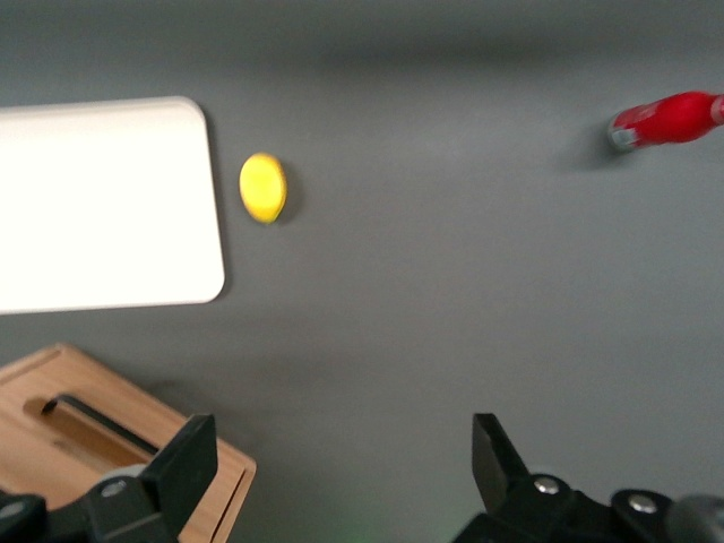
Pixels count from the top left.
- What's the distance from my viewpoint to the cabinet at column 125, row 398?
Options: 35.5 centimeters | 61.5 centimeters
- 61.5 centimeters
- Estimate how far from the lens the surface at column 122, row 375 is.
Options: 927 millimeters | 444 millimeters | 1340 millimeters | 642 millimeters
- 642 millimeters
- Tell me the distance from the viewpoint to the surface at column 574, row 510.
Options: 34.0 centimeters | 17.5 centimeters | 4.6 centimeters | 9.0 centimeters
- 9.0 centimeters
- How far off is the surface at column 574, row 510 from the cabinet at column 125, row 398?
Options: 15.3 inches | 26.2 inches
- 26.2 inches
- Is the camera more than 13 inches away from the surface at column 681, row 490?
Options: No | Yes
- Yes
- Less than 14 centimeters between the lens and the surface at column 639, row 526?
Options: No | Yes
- Yes
